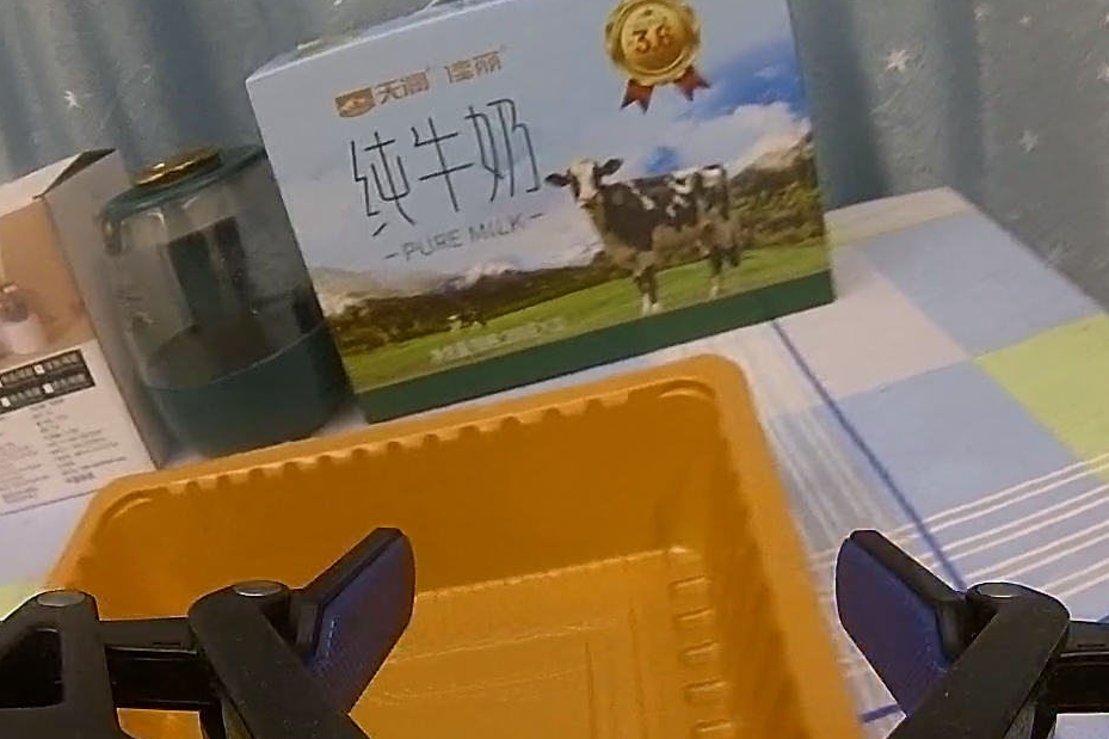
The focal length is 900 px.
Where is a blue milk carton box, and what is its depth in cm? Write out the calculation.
Location: (555, 222)
Opposite edges: (301, 246), (808, 104)
Apparent size = √((808 - 301)² + (246 - 104)²) = 527 px
Actual size ≈ 27.2 cm
Depth = focal length · actual size / apparent size = 900 · 27.2 / 527 = 46.5 cm
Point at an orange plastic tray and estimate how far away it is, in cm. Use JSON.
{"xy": [414, 460], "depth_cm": 32.0}
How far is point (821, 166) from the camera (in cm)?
66.2
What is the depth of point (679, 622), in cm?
30.0
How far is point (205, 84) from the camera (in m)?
0.651
